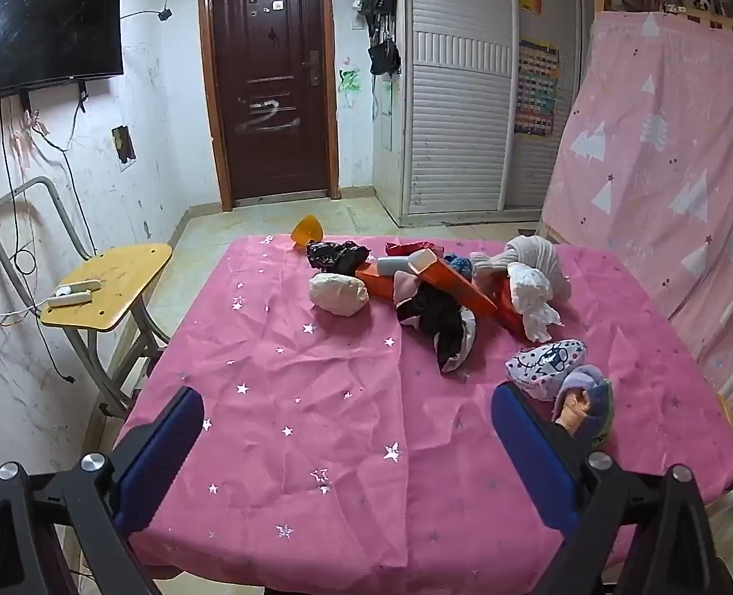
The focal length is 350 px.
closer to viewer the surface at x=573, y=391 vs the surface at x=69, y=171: surface at x=573, y=391
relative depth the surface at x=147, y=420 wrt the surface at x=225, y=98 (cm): -177.7
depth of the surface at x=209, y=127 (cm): 204.6
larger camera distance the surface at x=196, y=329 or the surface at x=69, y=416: surface at x=69, y=416
